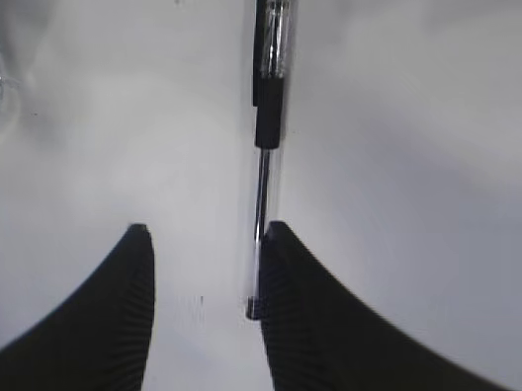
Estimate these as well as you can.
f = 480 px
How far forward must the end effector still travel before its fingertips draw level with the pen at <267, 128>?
That'd be 8.2 centimeters.
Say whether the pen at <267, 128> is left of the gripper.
no
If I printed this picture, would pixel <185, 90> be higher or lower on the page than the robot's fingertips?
In the picture, pixel <185, 90> appears higher than the robot's fingertips.
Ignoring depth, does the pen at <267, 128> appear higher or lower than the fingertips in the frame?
In the frame, the pen at <267, 128> appears higher than the fingertips.
